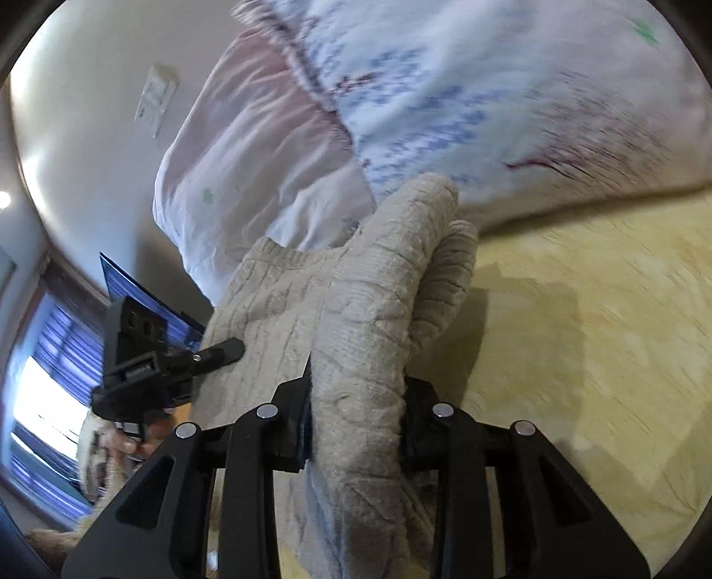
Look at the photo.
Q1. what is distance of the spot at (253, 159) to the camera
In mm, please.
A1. Depth: 299 millimeters.

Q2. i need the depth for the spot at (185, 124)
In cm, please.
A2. It's 28.3 centimeters away.

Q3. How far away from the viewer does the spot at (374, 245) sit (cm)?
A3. Around 10.3 centimeters.

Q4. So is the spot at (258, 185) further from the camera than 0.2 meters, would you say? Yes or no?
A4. Yes.

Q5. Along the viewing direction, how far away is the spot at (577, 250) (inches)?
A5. About 6.2 inches.

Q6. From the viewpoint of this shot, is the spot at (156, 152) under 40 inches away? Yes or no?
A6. Yes.

